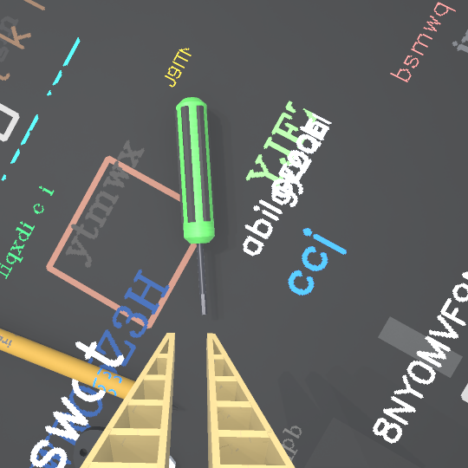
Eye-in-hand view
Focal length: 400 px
In the gripper's forward direction, the gap from the tips to the pen at pixel <41, 354> measures 4.2cm.
The off-center distance of the pen at pixel <41, 354> from the gripper centerline is 7.5cm to the left.
The left/right gap between the gripper fingers and the point at <465, 449> measures 13.0cm to the right.
